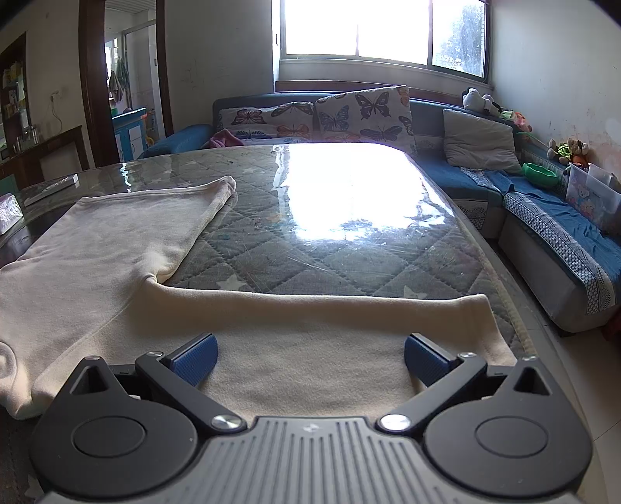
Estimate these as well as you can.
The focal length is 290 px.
Question: So is the cream garment seen at (x=272, y=341) further from the camera than 7.2 cm, would you say?
Answer: Yes

Question: Looking at this photo, is the surface at (x=256, y=188) farther from the camera than the blue sofa seen at (x=543, y=217)?
Answer: No

Question: Say the depth of the surface at (x=531, y=310). Use cm. Answer in a sentence.
Answer: It's about 17.4 cm away.

Question: Give me the depth of the surface at (x=123, y=126). Use cm. Tell me briefly.
Answer: Somewhere near 233.2 cm.

Question: Please determine whether the surface at (x=421, y=226) is closer to the camera than the surface at (x=78, y=320).
Answer: No

